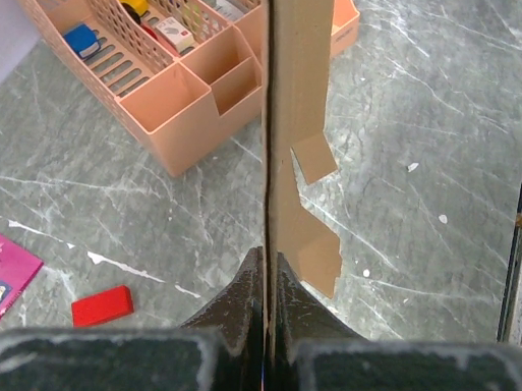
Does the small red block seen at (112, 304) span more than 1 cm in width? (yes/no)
yes
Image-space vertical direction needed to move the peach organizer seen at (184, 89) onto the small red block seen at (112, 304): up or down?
down
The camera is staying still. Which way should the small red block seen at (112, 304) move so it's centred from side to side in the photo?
right
